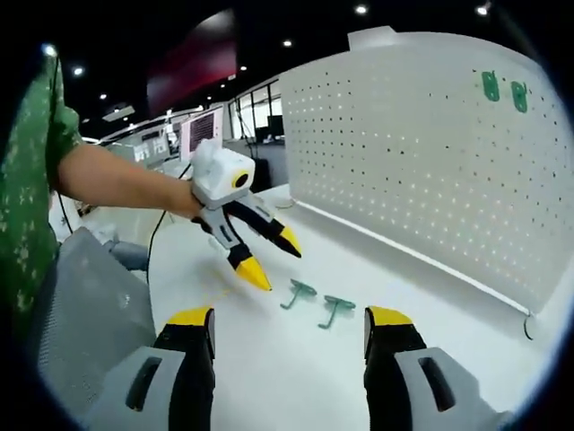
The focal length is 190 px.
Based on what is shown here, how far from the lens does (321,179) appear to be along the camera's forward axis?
432 mm

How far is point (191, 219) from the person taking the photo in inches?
10.36

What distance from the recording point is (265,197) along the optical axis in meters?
0.60

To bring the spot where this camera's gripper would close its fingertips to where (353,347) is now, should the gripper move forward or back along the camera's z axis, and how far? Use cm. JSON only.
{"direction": "forward", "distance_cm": 4.8}

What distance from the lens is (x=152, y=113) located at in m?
0.62

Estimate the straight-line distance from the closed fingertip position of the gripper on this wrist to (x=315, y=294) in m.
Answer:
0.14

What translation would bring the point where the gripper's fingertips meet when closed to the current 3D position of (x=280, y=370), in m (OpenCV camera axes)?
(-0.022, 0.106, 0.032)

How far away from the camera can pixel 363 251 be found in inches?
12.94

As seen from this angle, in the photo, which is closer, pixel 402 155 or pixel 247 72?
pixel 402 155

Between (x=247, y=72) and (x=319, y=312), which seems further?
(x=247, y=72)

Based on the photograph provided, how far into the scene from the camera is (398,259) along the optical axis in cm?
29.8

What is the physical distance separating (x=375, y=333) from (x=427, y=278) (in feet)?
0.84

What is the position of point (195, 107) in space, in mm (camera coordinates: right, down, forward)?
(-2797, -3377, 4318)

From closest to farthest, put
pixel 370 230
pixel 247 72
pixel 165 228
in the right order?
pixel 370 230, pixel 165 228, pixel 247 72

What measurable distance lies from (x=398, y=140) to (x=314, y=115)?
0.651 feet

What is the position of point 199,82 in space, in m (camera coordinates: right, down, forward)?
(-0.328, -0.507, 0.489)

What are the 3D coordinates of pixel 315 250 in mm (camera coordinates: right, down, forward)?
(47, 52, 349)

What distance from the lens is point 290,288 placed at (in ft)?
0.89

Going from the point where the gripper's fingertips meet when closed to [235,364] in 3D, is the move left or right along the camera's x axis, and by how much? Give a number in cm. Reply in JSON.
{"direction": "left", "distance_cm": 7.4}

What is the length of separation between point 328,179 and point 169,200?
1.062 ft

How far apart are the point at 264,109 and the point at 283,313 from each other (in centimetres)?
557.8

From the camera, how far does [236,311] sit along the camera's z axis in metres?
0.24

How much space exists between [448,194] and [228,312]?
37.2cm

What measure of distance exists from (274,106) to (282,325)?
5.27m

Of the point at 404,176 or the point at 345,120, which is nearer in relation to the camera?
the point at 404,176

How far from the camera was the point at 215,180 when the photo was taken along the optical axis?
209mm

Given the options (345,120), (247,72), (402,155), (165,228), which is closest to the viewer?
(402,155)
